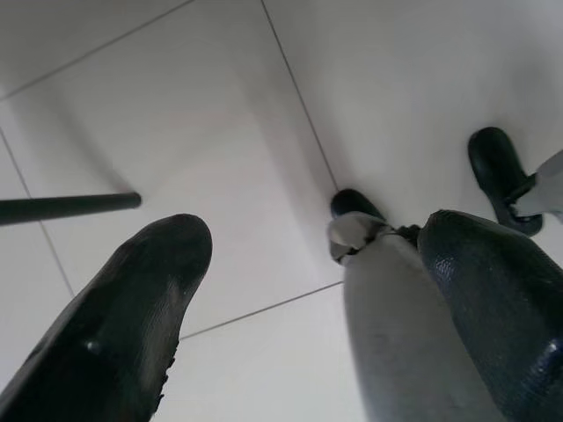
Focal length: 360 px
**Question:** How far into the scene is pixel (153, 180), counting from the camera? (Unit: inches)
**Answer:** Around 24.9 in

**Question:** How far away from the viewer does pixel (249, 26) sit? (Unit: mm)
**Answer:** Around 596 mm

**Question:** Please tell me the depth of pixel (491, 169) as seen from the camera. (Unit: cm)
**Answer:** Around 55.6 cm

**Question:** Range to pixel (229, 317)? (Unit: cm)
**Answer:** Around 62.5 cm

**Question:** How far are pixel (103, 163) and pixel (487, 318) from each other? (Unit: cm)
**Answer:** Around 69.2 cm

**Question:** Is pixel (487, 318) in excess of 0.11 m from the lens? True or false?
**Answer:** False

